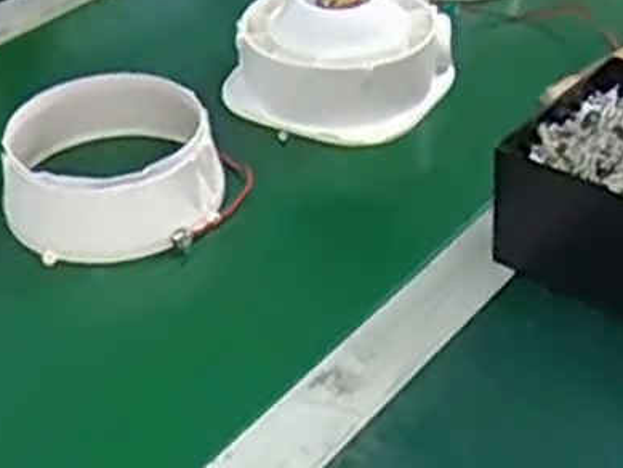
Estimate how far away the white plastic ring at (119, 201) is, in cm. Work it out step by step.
Edges: (1, 168), (223, 168)
Physical size ≈ 12.9 cm
Size in the image = 223 - 1 = 222 px
Focal length ≈ 1100 px
Distance = focal length · physical size / size in the image = 1100 · 12.9 / 222 = 63.9 cm
